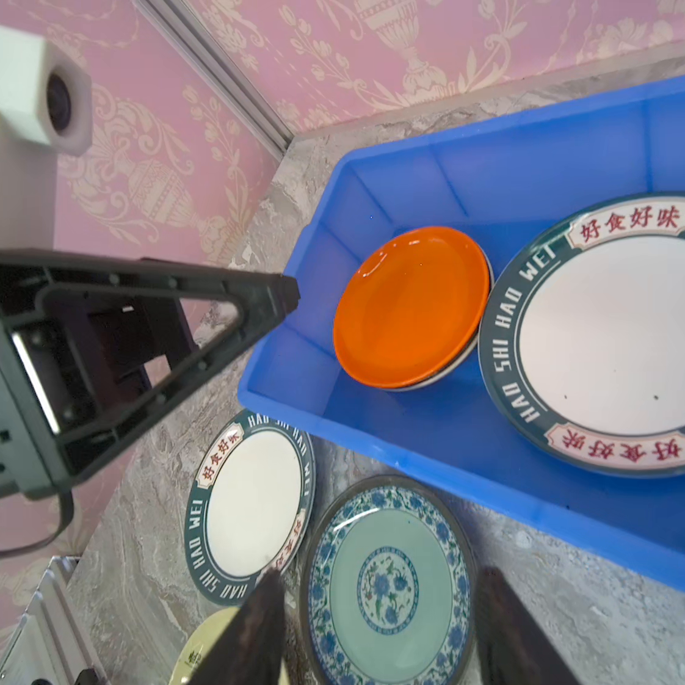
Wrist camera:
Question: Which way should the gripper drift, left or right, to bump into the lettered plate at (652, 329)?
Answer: Right.

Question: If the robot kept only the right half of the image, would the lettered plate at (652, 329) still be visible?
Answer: Yes.

